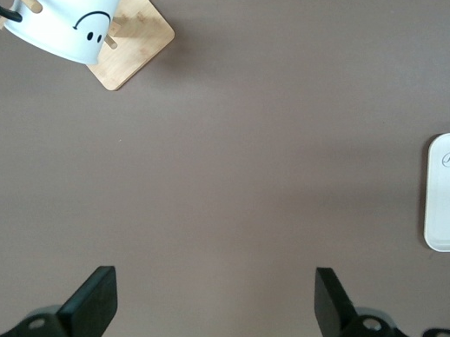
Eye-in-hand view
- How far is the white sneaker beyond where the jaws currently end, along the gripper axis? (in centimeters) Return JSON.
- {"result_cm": null}
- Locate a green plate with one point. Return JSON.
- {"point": null}
